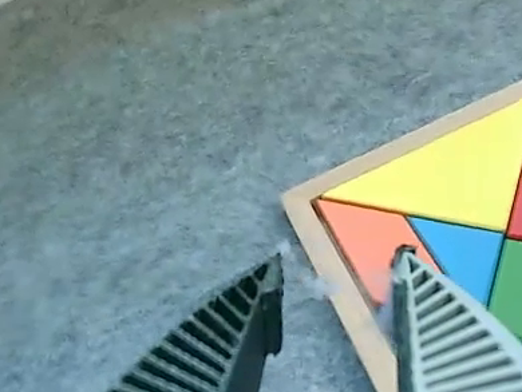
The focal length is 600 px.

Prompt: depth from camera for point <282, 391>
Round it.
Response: ~20 cm

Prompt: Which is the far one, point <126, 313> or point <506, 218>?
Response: point <126, 313>

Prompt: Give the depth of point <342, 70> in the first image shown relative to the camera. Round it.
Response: ~30 cm

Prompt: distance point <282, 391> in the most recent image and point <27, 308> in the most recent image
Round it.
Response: ~12 cm

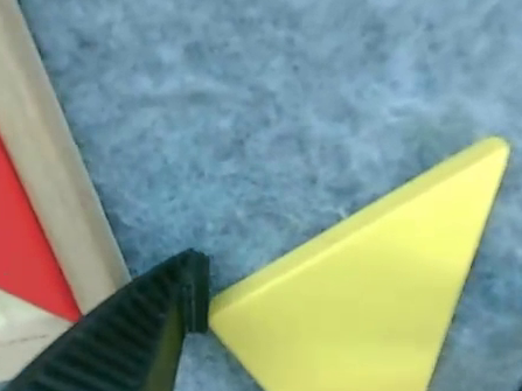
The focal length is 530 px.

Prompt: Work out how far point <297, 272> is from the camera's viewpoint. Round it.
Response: ~11 cm

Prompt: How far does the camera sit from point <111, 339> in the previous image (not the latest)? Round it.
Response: ~24 cm

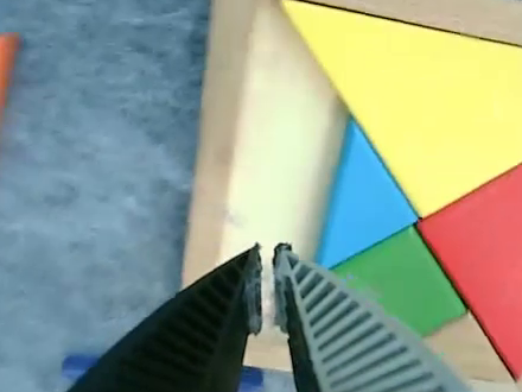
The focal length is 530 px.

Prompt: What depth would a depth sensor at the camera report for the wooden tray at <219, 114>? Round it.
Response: ~15 cm

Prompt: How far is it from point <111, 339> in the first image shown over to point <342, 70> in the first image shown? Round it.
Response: ~17 cm

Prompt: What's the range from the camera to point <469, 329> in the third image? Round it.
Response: ~17 cm

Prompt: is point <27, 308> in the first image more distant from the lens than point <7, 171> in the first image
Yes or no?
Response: no

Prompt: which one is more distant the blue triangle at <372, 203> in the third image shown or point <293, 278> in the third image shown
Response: the blue triangle at <372, 203> in the third image shown

